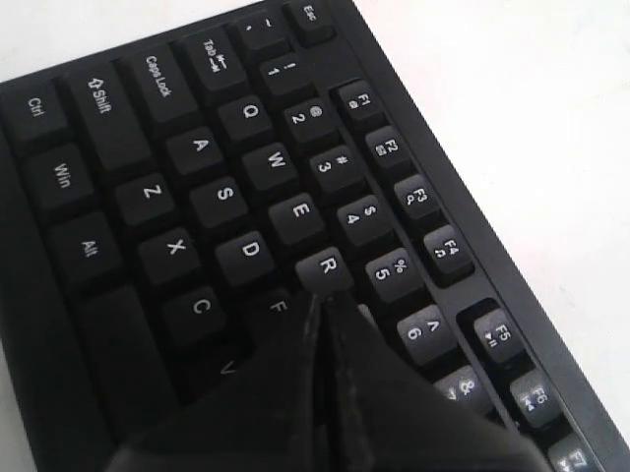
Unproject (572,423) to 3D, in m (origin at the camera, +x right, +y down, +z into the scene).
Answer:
(0.073, 0.059, 0.139)

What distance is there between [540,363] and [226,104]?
0.124m

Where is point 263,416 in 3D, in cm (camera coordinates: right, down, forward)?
(-0.7, 2.6, 6.3)

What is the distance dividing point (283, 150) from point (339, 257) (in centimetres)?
3.8

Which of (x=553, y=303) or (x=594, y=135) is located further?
(x=594, y=135)

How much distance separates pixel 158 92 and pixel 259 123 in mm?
33

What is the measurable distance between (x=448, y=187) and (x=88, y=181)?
0.111 m

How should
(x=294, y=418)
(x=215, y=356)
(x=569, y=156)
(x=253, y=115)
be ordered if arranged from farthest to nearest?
1. (x=569, y=156)
2. (x=253, y=115)
3. (x=215, y=356)
4. (x=294, y=418)

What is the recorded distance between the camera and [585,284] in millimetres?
181

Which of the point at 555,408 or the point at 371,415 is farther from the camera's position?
the point at 555,408

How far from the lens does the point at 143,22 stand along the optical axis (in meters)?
0.185

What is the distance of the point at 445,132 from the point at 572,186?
5.5cm

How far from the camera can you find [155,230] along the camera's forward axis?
5.58 inches

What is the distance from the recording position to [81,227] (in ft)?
0.456

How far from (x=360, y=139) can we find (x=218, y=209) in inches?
2.04

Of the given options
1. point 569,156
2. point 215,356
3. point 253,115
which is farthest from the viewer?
point 569,156

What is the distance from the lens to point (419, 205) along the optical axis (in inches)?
6.04

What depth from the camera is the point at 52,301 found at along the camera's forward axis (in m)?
0.134

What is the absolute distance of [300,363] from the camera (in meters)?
0.081

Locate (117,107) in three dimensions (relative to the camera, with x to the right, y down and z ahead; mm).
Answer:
(-61, -34, 152)

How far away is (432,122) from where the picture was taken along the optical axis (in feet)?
0.641

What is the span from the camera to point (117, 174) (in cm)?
14.5
